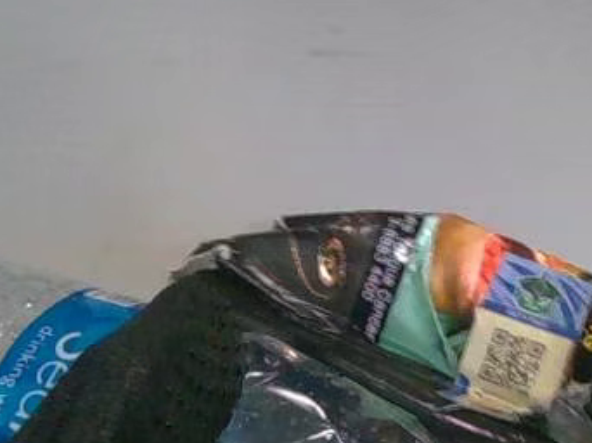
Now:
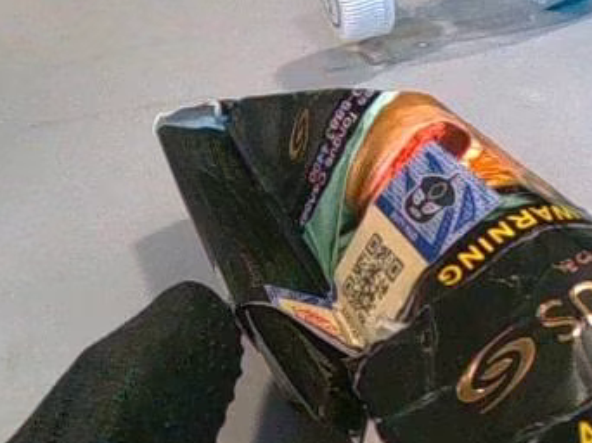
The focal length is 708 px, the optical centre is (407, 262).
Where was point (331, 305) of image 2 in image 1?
moved
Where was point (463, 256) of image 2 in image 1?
moved
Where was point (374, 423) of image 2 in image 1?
on the gripper
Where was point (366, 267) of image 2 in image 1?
moved
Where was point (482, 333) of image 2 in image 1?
on the gripper
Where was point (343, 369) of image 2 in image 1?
on the gripper
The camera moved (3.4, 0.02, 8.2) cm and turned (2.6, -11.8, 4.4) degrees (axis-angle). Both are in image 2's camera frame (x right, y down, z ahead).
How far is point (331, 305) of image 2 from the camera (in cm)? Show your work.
Same point in image 1: it moved, so can't triangulate
Estimated depth ≈ 9.8 cm
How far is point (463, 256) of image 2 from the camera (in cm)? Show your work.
Same point in image 1: it moved, so can't triangulate
Estimated depth ≈ 8.5 cm
